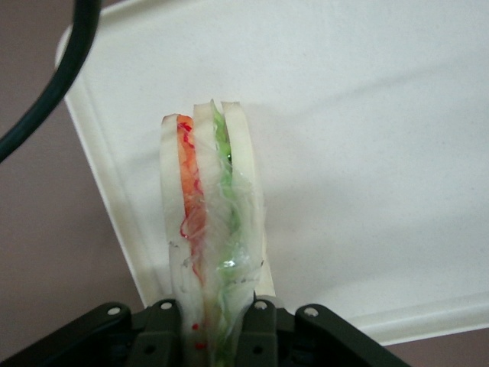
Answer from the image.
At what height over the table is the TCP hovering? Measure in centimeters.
I'd estimate 5.5cm.
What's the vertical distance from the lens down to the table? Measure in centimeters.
The camera is at 20.3cm.
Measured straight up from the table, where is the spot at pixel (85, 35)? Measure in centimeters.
It's 1.7cm up.
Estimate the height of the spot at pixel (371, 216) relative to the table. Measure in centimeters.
Its height is 0.0cm.
